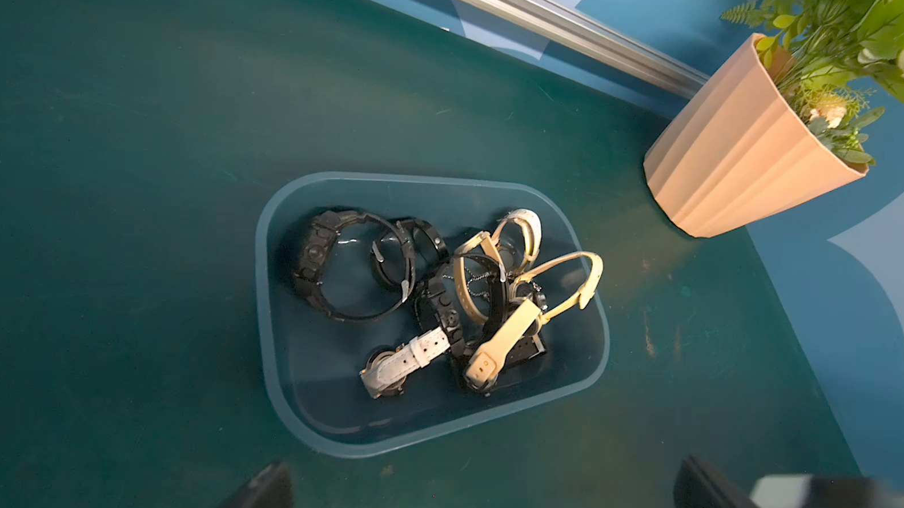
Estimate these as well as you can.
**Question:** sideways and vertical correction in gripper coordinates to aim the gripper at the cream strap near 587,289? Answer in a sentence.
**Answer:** Move 7.8 centimeters to the right and 7.5 centimeters down.

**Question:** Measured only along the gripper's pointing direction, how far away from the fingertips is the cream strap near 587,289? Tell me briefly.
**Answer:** Roughly 17.9 centimeters.

